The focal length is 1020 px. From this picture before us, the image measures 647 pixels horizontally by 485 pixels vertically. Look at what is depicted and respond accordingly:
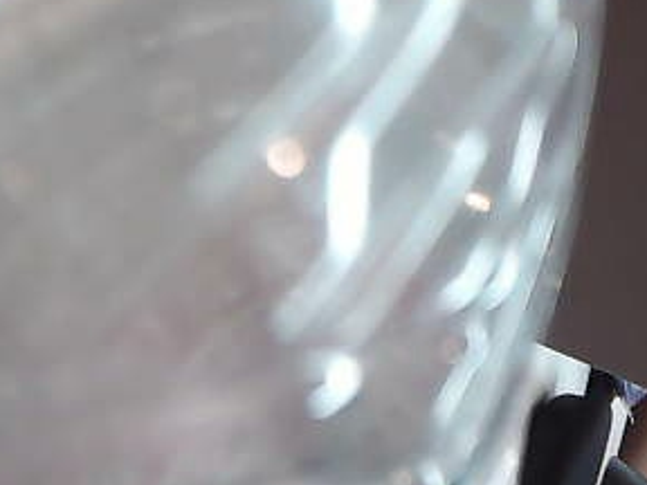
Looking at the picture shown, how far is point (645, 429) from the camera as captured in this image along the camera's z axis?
1525mm

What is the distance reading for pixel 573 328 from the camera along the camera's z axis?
1.918ft

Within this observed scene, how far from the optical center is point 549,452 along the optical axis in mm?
887

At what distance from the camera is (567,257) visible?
1.856 feet

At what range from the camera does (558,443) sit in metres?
0.889

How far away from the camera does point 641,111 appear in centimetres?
50.4

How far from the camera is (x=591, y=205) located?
544 millimetres

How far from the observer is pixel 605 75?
50.7 centimetres
